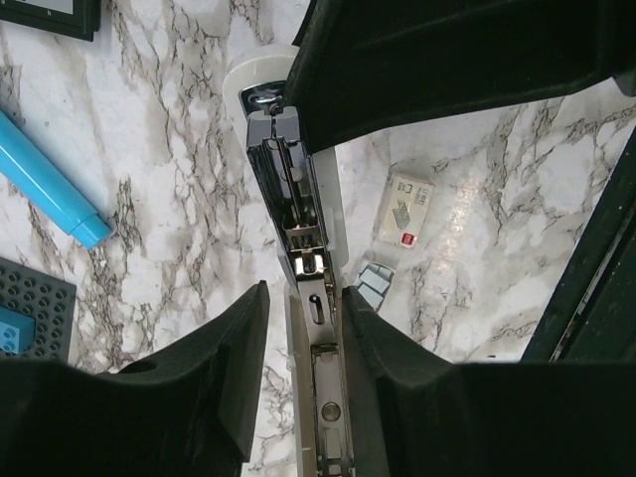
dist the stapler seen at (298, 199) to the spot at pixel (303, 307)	4.5 cm
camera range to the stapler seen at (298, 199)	11.7 cm
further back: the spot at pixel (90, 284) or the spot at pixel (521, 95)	The spot at pixel (90, 284)
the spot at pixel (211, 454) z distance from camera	7.0 cm
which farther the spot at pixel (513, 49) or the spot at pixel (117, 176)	The spot at pixel (117, 176)
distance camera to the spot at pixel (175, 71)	30.2 cm
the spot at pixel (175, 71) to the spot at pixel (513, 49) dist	28.0 cm
